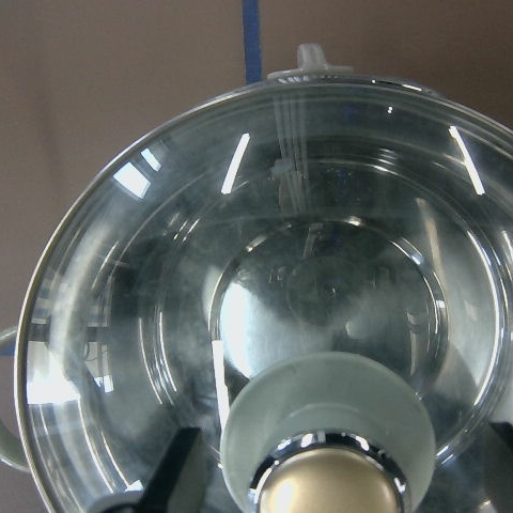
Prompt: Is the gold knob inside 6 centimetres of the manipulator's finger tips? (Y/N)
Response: Y

